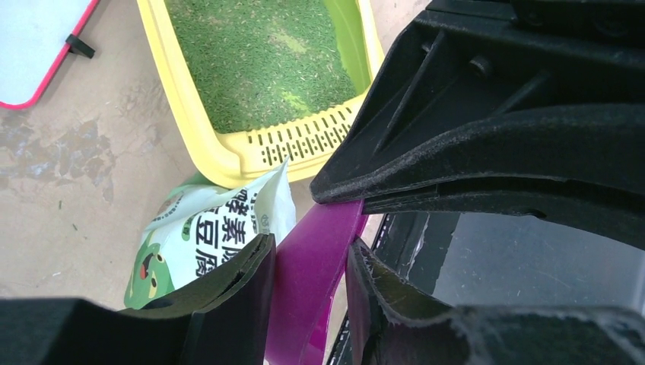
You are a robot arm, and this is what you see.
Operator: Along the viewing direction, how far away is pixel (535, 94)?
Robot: 0.074m
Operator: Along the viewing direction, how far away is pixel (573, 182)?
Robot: 0.077m
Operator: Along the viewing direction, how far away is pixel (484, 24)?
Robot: 0.086m
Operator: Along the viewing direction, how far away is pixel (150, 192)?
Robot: 0.448m
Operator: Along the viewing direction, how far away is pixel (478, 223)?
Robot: 0.536m
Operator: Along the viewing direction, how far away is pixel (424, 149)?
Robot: 0.090m
